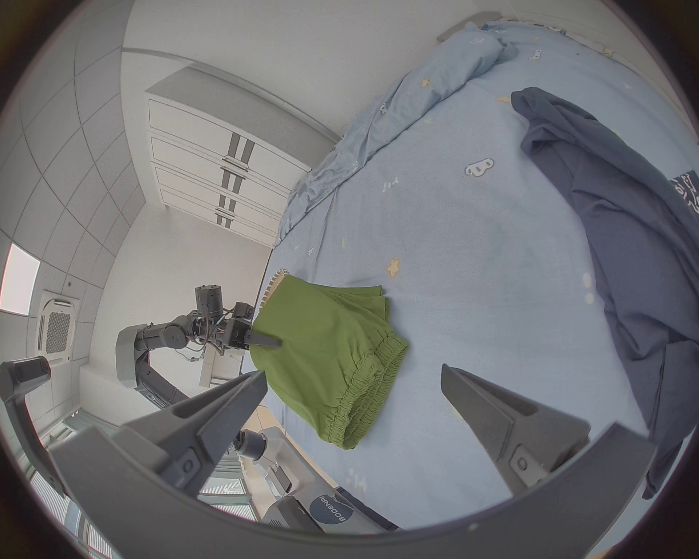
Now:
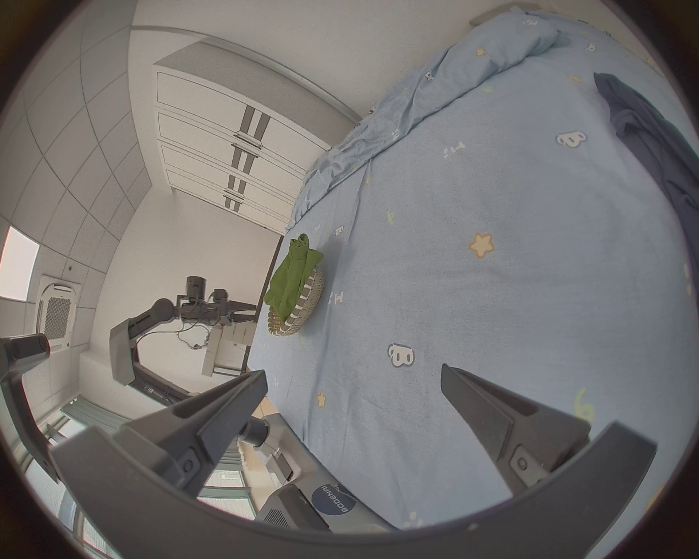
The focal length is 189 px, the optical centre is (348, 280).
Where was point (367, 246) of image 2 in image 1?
[327, 267]
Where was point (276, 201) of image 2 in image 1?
[265, 218]
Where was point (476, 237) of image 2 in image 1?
[391, 261]
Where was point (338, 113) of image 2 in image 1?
[318, 134]
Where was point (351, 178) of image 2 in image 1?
[322, 203]
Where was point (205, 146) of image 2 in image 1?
[196, 169]
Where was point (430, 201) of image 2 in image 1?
[368, 230]
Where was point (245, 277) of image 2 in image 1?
[240, 288]
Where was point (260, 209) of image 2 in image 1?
[250, 225]
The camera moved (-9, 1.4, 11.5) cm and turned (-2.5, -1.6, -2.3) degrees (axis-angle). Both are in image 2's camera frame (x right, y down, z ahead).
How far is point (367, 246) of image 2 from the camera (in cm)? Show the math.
Same point in image 1: (327, 267)
Lens distortion: small
With the camera's turn undone = (327, 267) rotated by (2.5, 1.6, 2.3) degrees = (333, 258)
Shift in x = 333 - 367 = -34 px
Pixels from centre = 333 - 348 = -15 px
Depth = (focal length * move right - pixels from centre * move ahead) / shift = (189 * (-9) - (-15) * 11.5) / (-34) = (-1701 - (-172.5)) / (-34) = -1528.5 / (-34) = 45.0 cm
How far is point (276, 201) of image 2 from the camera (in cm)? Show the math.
Same point in image 1: (265, 218)
Lens distortion: too large to triangulate
Depth by eye ≈ 183.7 cm
